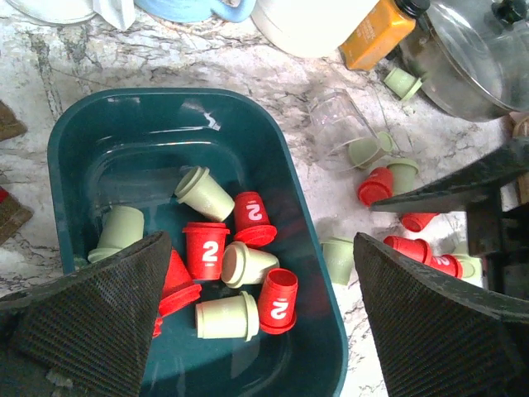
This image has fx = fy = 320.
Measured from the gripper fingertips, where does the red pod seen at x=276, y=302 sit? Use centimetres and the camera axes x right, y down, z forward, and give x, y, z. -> 1.5, 5.8, 8.9
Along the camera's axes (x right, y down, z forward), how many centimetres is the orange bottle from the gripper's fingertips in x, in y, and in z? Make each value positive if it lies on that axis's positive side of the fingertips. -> 14.4, -21.3, 20.1
